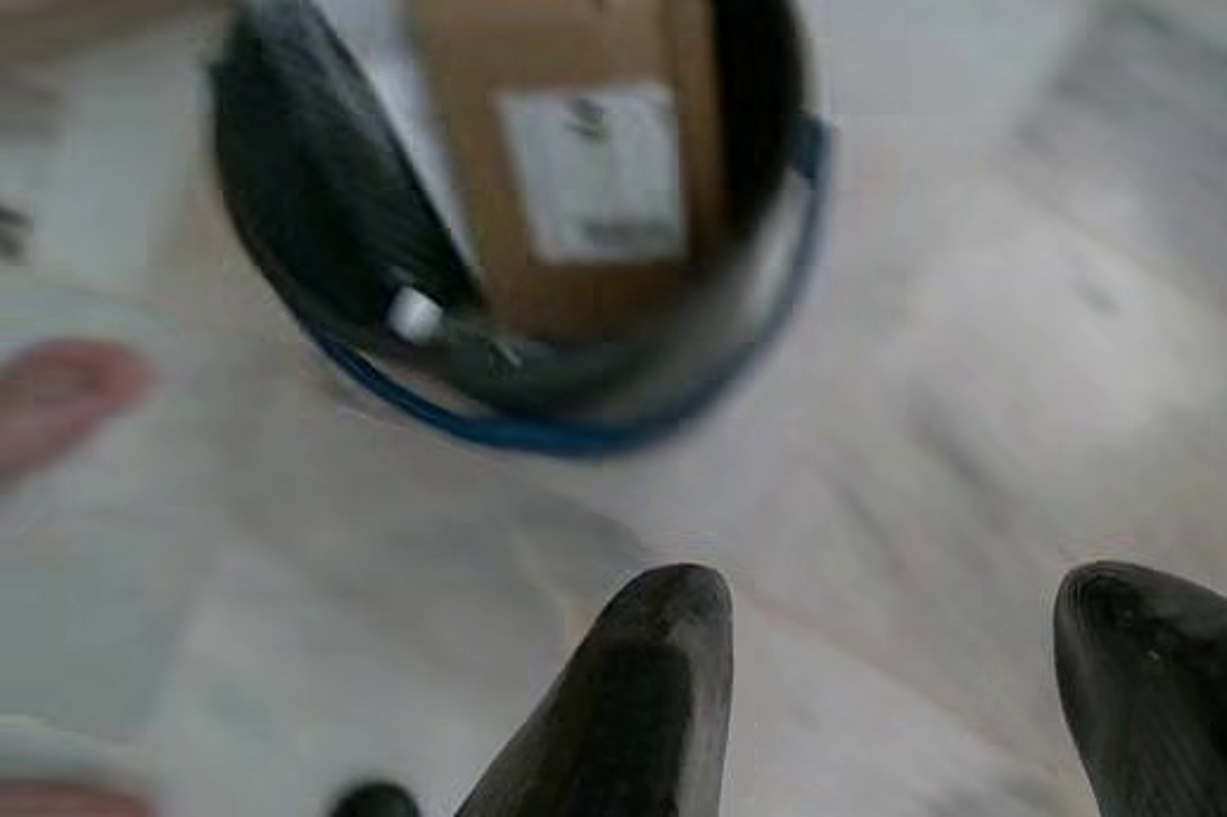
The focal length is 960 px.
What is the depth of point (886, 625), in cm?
66.2
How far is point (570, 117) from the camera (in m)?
0.49
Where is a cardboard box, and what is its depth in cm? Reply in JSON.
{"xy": [573, 79], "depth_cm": 47.2}
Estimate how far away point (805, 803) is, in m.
0.64
